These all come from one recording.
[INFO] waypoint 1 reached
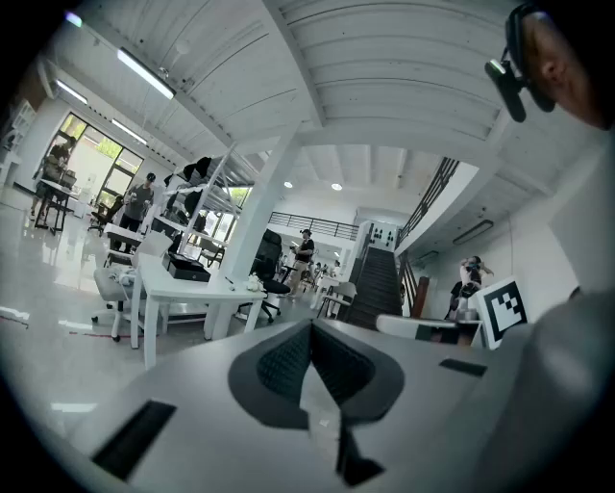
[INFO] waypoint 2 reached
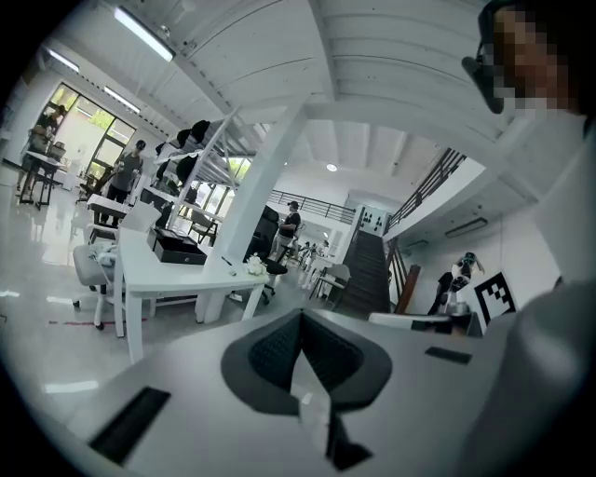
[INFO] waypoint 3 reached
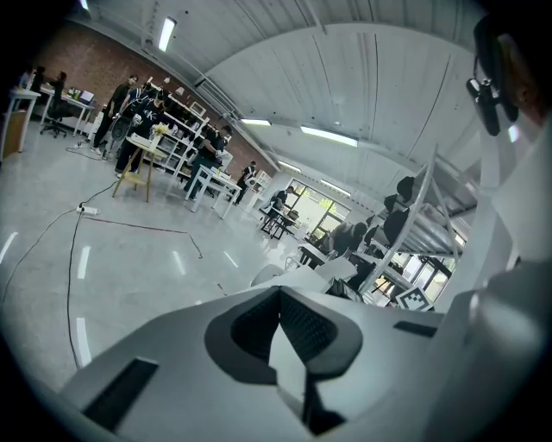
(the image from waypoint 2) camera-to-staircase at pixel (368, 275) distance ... 3.39m.
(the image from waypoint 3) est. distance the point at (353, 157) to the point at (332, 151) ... 0.56m.
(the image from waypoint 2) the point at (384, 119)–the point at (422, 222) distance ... 2.55m.
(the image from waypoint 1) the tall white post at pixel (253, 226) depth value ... 1.42m.
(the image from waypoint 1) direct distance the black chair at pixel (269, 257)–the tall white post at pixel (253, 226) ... 0.77m.
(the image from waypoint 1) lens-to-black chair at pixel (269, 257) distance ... 2.10m.
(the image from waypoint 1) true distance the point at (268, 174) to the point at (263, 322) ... 1.76m.
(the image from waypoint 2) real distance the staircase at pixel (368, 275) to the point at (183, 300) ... 3.79m.
